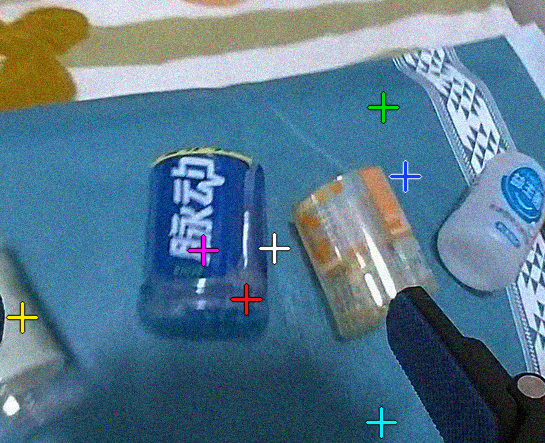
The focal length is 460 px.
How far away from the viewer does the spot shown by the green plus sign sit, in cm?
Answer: 33.3 centimetres
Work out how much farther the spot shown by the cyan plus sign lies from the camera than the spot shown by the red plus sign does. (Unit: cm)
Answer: 4.4 centimetres
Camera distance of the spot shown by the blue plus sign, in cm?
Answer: 31.4 centimetres
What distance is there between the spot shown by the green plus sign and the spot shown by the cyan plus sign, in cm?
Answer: 22.1 centimetres
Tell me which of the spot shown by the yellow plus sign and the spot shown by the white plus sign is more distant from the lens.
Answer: The spot shown by the white plus sign
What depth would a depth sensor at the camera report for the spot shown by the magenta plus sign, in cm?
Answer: 20.2 centimetres
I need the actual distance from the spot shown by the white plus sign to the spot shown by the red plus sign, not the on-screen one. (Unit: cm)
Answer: 7.2 centimetres
